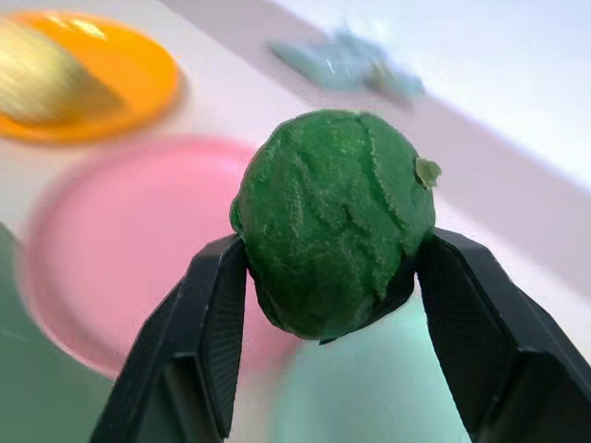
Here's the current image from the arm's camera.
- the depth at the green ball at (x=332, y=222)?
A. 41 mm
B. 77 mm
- B
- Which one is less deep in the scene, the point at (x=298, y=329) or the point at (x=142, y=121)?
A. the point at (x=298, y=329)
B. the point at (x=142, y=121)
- A
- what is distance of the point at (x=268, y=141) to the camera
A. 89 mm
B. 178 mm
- A
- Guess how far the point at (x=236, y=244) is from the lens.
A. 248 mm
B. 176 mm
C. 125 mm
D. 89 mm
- D
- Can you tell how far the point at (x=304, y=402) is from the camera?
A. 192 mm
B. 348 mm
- A
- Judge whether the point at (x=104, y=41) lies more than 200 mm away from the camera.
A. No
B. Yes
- B
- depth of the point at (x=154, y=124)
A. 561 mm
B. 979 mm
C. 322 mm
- C
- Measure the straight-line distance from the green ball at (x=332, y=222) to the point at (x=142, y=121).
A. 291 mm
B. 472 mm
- A
